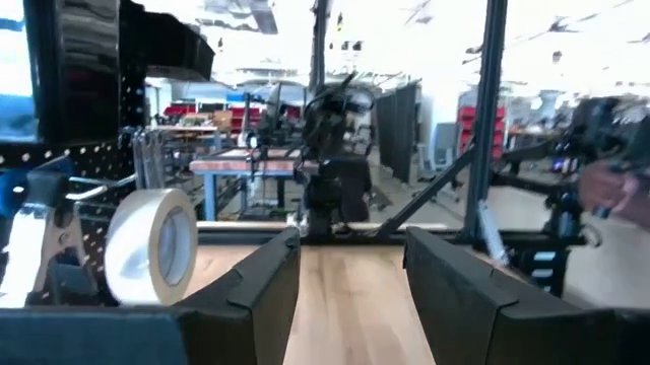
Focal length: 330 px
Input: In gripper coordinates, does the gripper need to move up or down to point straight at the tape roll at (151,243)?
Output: Shift down.
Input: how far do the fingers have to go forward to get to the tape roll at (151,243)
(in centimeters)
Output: It's 15.3 centimeters.
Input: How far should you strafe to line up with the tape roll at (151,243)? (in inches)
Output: It's 6.4 inches left.
